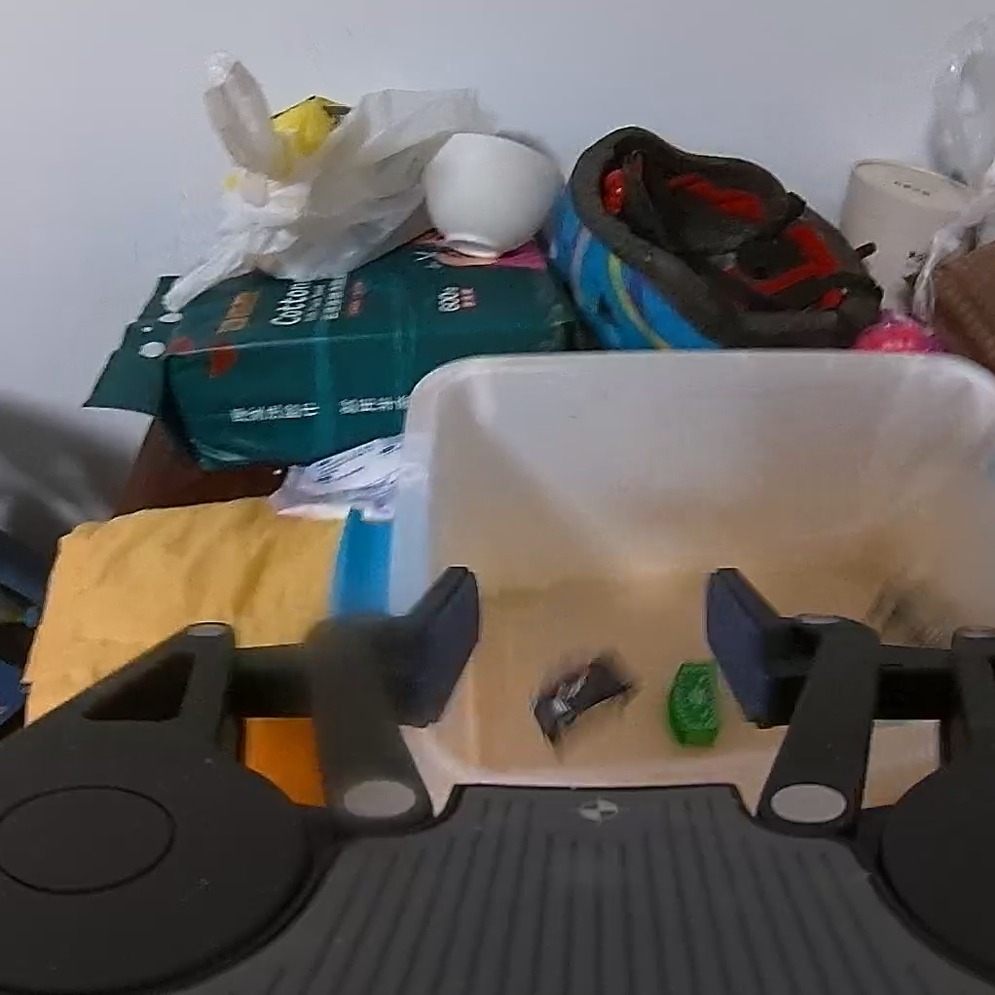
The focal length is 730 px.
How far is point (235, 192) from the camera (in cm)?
39.6
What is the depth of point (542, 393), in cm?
30.3
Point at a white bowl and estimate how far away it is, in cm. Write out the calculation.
Location: (486, 196)
Edge pixels: (424, 198), (556, 198)
Apparent size = 556 - 424 = 132 px
True size ≈ 9.1 cm
Depth = focal length * true size / apparent size = 730 * 9.1 / 132 = 50.3 cm
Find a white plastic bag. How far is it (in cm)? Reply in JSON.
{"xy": [330, 186], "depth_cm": 40.6}
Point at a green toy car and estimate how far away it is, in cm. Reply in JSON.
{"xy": [695, 704], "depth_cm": 31.9}
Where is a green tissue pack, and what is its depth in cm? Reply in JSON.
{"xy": [359, 351], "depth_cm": 42.4}
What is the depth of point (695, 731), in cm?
30.8
